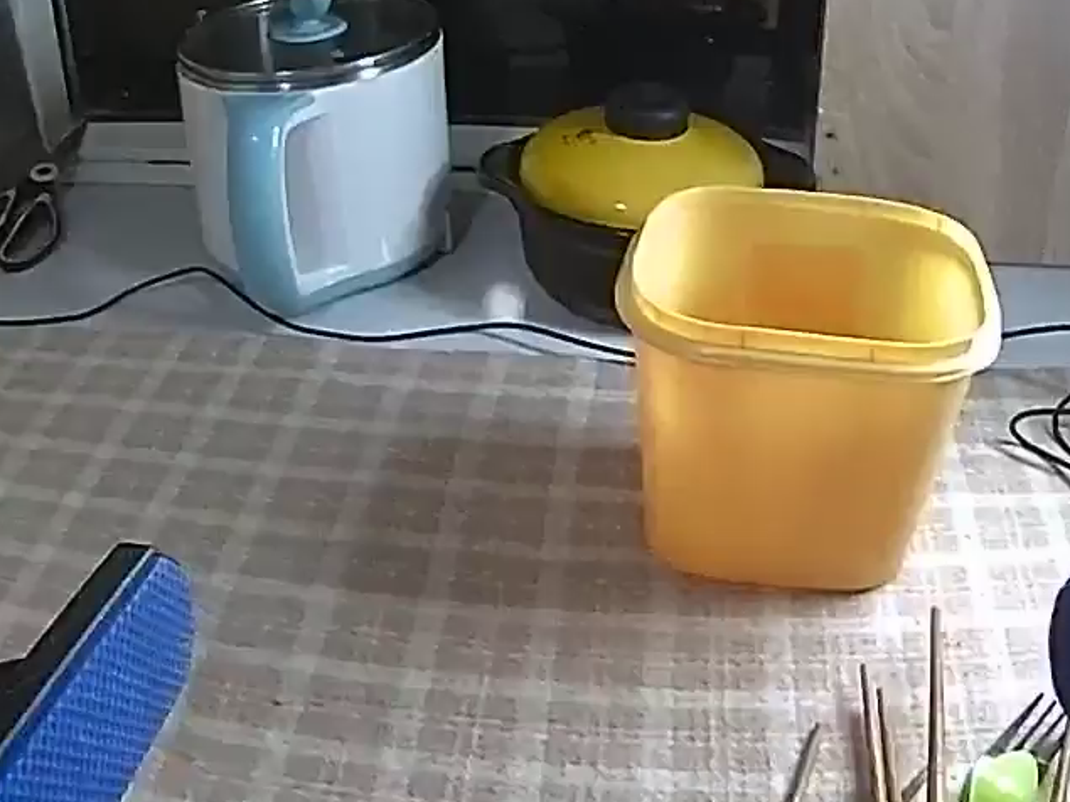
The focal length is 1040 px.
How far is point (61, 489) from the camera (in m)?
0.470
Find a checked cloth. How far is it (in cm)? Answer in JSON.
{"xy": [356, 553], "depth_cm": 44.8}
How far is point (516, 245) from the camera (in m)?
0.687
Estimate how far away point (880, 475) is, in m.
0.392
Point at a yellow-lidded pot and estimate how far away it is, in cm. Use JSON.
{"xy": [642, 165], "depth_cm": 57.7}
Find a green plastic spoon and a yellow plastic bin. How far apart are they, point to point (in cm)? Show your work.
Green plastic spoon: at (996, 797), depth ≈ 32.4 cm
Yellow plastic bin: at (811, 384), depth ≈ 36.6 cm
Gap across the image ≈ 16.5 cm
Depth gap = 36.6 - 32.4 = 4.2 cm
Total distance = sqrt(gap across the image^2 + depth gap^2) = sqrt(16.5^2 + 4.2^2) = 17.0 cm
